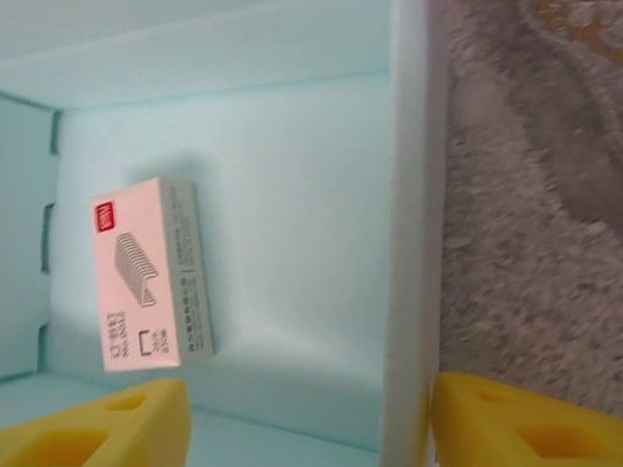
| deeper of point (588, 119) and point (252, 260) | point (252, 260) |
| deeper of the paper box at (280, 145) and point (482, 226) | paper box at (280, 145) |
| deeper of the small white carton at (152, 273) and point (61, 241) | point (61, 241) |
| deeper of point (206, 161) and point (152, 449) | point (206, 161) |
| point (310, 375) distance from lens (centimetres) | 13.1 |
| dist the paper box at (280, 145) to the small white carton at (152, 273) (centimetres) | 5.2 |
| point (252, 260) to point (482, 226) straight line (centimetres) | 6.4 |
